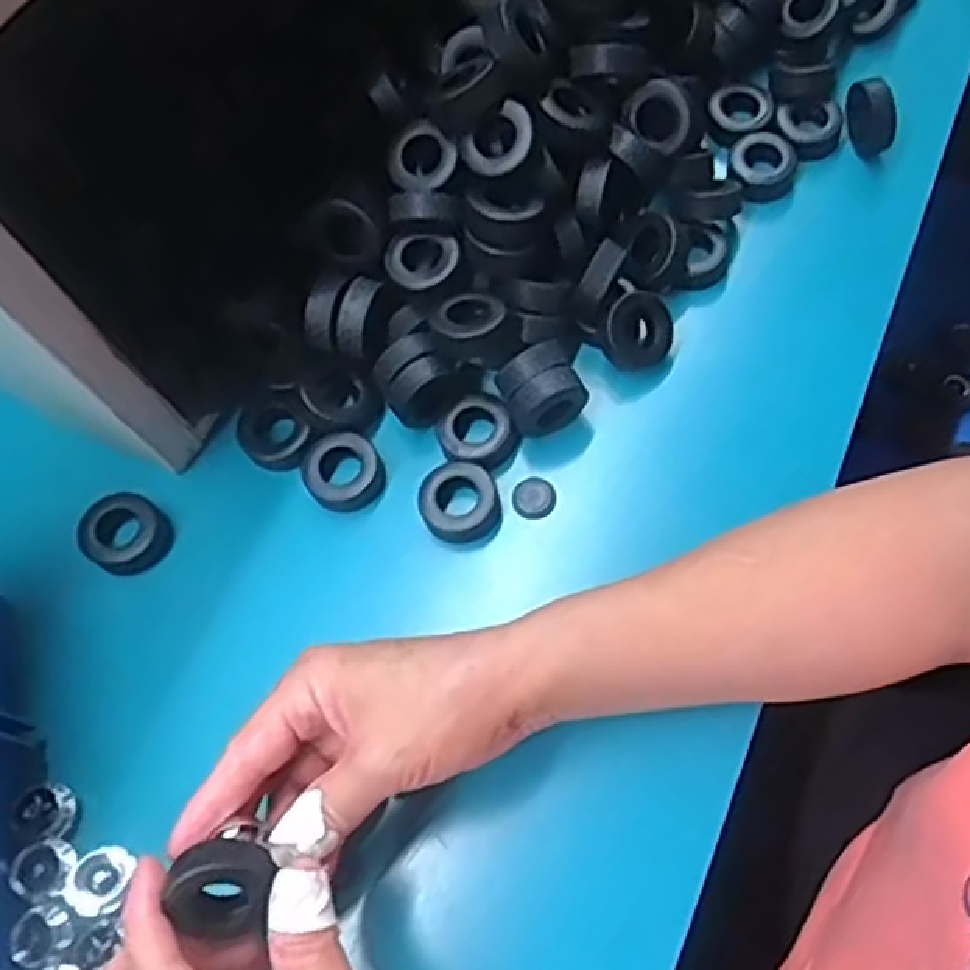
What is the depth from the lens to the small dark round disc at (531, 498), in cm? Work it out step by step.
Edge pixels: (511, 497), (557, 497)
Physical span across the view ≈ 2.2 cm
Span in pixels = 557 − 511 = 46 px
Focal length ≈ 940 px
Depth = focal length × physical span / span in pixels = 940 × 2.2 / 46 = 45.0 cm
